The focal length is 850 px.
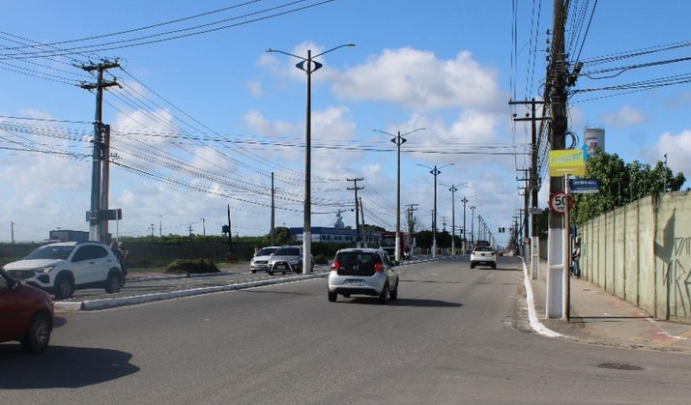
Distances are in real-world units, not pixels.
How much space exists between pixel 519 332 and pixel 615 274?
1065 cm

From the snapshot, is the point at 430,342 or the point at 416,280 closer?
the point at 430,342

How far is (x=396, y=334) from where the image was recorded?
15.8m

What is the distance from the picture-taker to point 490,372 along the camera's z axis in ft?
37.8

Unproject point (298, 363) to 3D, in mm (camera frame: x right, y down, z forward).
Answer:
(-649, 2198, 11638)

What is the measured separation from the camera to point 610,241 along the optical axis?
1109 inches

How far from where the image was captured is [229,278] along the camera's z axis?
127 feet

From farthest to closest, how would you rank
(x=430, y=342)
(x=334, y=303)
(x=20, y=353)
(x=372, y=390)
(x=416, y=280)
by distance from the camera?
(x=416, y=280) → (x=334, y=303) → (x=430, y=342) → (x=20, y=353) → (x=372, y=390)

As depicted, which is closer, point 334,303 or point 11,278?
point 11,278

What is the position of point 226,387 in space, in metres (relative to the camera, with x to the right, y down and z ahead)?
(-1.35, 2.09, 9.66)

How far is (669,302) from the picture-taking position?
18.1 m

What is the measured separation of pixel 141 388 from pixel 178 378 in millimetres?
767

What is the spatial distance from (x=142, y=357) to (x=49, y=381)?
7.03 feet

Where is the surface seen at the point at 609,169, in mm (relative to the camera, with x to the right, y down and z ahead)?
(14594, -1831, 47953)

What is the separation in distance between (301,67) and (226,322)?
25.5 metres

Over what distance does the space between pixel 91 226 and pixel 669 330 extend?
1240 inches

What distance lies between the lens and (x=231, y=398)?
899cm

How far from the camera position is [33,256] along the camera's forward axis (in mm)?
23643

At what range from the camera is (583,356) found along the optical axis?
1366cm

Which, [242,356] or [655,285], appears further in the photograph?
[655,285]

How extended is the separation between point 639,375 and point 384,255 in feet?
43.8

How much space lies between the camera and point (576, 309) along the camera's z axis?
21781mm

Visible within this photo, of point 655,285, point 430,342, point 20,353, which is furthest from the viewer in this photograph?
point 655,285
